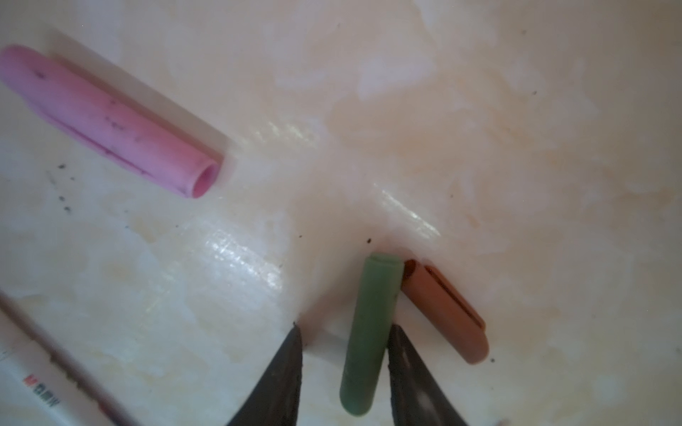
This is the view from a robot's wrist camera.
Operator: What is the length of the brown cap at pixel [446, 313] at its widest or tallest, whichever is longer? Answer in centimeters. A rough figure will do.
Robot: 4 centimetres
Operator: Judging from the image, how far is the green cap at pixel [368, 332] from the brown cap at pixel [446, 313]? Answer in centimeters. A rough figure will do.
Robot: 3 centimetres
